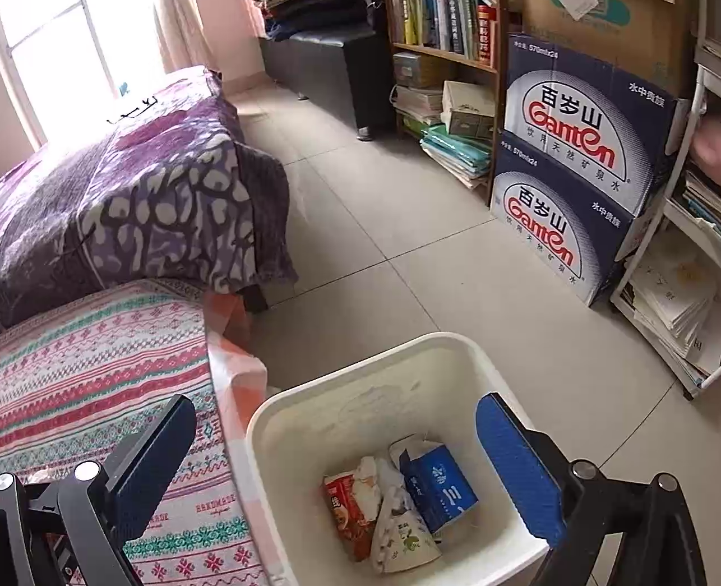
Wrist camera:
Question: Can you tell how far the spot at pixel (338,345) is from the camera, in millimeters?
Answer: 633

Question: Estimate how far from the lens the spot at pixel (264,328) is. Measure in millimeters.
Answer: 670

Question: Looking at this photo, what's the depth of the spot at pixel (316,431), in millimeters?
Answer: 344

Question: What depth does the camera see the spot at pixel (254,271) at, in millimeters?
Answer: 527

